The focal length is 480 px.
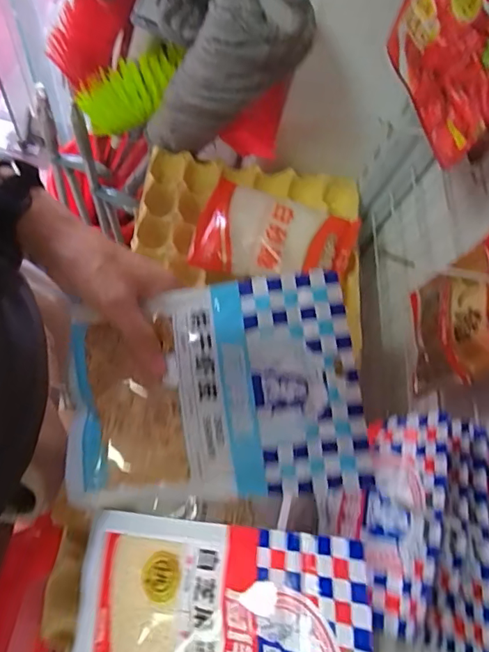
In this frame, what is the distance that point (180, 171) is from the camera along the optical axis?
0.640 m

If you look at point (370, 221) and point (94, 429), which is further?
point (370, 221)

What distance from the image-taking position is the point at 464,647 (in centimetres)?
33.3

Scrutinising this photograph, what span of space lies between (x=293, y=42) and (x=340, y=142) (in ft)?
0.844

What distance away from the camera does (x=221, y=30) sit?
0.408 meters

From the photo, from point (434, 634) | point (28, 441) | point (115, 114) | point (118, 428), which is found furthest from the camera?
point (115, 114)

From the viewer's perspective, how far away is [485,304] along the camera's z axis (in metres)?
0.431

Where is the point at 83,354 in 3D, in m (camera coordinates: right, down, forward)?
(-0.125, 0.021, 0.370)

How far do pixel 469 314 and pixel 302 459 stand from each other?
201 millimetres

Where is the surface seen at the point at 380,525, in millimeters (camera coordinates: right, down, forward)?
(85, 125, 356)

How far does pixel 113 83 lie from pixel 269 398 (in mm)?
534

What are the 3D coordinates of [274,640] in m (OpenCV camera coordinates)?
(0.013, 0.172, 0.310)

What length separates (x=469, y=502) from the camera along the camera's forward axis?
0.340 metres

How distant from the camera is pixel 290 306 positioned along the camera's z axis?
36.2 centimetres

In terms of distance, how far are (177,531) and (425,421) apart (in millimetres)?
183

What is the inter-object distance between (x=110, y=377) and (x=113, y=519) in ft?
0.325

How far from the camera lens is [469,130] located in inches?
14.11

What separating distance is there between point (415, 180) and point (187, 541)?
51.7 cm

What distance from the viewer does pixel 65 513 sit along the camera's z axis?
51.8 cm

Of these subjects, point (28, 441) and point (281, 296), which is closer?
point (281, 296)

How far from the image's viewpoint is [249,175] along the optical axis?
2.167 ft

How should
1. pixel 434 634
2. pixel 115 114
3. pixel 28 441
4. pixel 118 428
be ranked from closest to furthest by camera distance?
pixel 434 634
pixel 118 428
pixel 28 441
pixel 115 114

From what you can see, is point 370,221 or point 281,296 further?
point 370,221
